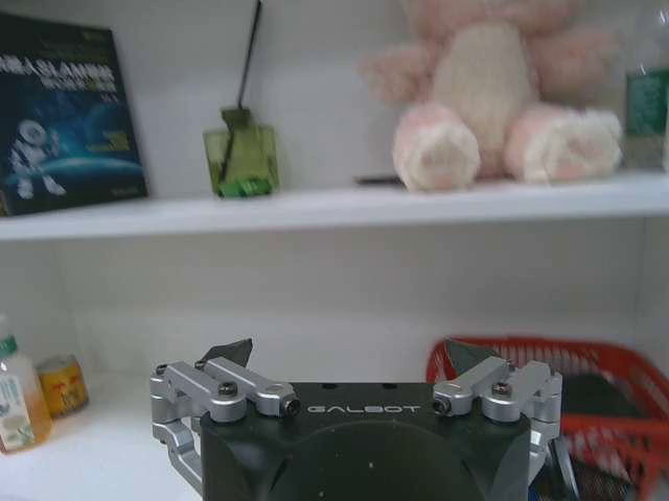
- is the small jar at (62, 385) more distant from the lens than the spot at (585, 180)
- Yep
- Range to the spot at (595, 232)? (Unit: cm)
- About 50.8 cm.
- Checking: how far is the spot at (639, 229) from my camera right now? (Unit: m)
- About 0.494 m.
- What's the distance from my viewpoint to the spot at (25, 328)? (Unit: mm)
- That's 725 mm.
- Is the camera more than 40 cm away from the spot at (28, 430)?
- Yep
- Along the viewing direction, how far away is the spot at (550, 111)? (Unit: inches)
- Maybe 13.8 in.
